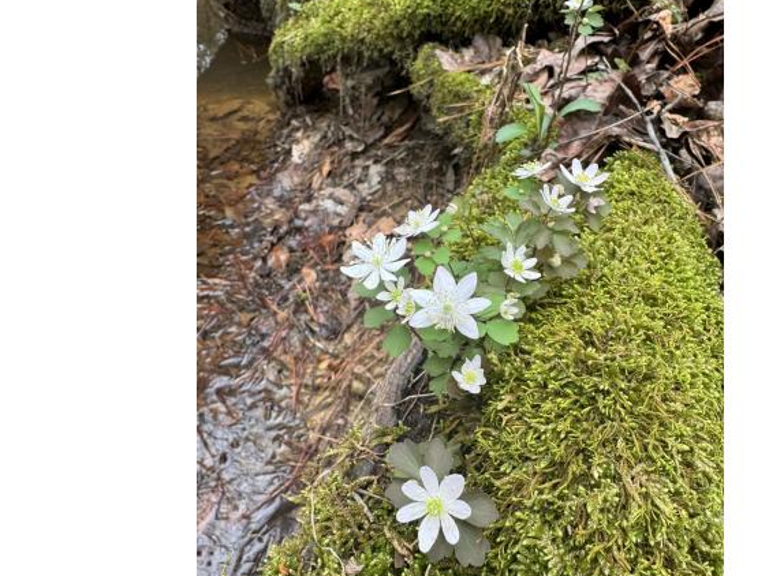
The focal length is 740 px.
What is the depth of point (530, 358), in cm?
18.6
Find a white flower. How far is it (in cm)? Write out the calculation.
Location: (435, 507)
Endpoints: (428, 466), (430, 549)
Apparent size = sqrt((430 - 428)^2 + (549 - 466)^2) = 83 px
Physical size ≈ 1.8 cm
Distance = focal length * physical size / apparent size = 740 * 1.8 / 83 = 16.0 cm
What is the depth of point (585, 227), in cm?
21.6
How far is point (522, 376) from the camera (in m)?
0.185
